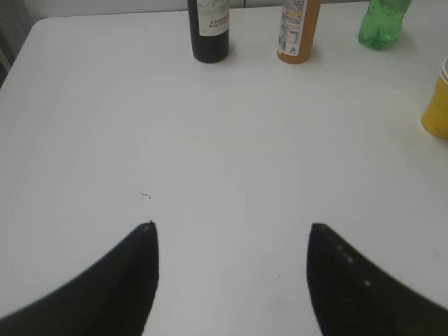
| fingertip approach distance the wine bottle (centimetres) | 44 |
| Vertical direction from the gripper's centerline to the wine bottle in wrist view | up |
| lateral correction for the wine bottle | left |
